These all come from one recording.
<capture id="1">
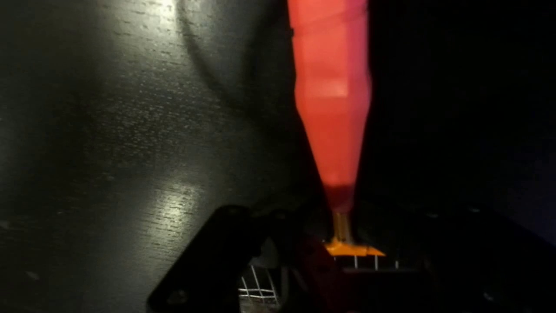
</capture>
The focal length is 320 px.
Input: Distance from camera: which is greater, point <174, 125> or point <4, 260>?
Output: point <4, 260>
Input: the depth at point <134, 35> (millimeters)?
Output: 156 millimetres
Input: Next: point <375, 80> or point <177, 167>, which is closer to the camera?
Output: point <375, 80>
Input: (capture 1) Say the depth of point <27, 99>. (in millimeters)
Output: 178 millimetres
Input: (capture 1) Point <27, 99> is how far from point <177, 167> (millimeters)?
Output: 89 millimetres
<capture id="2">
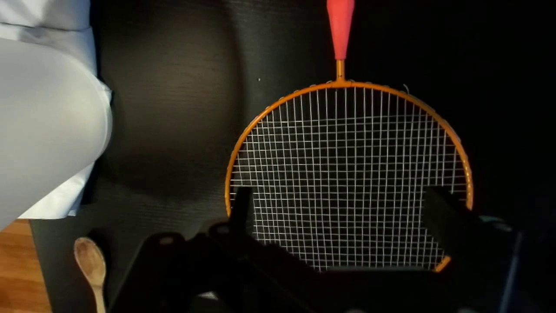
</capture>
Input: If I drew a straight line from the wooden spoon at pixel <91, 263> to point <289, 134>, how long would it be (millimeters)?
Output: 356 millimetres
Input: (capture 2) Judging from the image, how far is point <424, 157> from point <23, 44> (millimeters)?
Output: 440 millimetres
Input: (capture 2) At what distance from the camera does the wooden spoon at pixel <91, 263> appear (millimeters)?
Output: 473 millimetres
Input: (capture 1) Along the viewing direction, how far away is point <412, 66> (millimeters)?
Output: 147 millimetres
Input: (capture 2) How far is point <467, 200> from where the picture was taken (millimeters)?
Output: 347 millimetres
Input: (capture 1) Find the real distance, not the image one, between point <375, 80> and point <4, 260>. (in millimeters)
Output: 296 millimetres
